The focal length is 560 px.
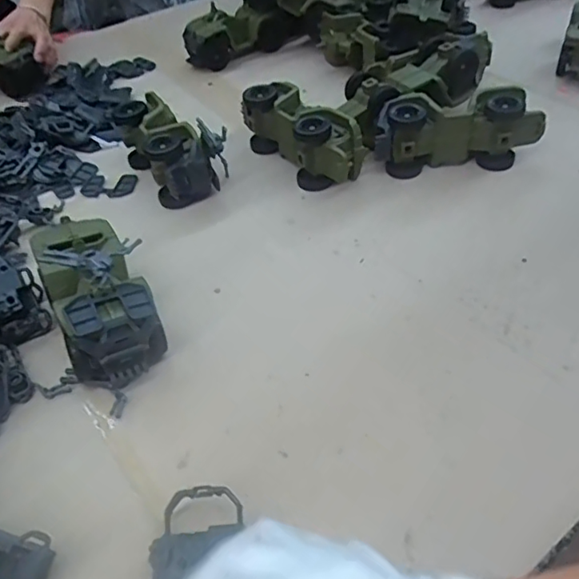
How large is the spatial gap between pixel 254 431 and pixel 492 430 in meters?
0.187

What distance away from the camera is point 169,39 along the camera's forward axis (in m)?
1.019

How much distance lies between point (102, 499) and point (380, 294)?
306 mm

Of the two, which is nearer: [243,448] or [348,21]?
[243,448]

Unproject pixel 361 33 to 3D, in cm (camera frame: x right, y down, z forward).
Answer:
(10.9, -38.6, 85.0)

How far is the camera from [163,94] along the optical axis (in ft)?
3.054

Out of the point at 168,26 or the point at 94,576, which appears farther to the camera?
the point at 168,26

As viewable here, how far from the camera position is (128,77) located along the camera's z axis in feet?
3.164

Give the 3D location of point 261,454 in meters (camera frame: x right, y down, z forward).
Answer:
(-0.022, 0.128, 0.437)

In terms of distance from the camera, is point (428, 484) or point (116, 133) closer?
point (428, 484)

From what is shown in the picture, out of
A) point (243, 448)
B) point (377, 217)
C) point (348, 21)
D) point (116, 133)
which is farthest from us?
point (348, 21)

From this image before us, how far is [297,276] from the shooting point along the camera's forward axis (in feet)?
1.932

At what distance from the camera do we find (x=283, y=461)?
0.432 meters

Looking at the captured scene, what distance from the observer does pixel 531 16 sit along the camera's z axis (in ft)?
3.467

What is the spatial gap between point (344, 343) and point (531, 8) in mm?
898

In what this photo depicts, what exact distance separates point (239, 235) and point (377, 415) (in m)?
0.281

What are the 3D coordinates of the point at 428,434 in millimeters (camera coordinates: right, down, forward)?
(108, 113, 439)

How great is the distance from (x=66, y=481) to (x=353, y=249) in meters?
0.353

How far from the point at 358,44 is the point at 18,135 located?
500 millimetres

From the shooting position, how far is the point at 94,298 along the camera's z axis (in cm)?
46.5

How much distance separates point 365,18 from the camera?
88.4cm

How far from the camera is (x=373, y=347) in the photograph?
0.507 m

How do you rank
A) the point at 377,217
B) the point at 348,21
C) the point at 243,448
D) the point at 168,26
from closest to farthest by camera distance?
the point at 243,448, the point at 377,217, the point at 348,21, the point at 168,26
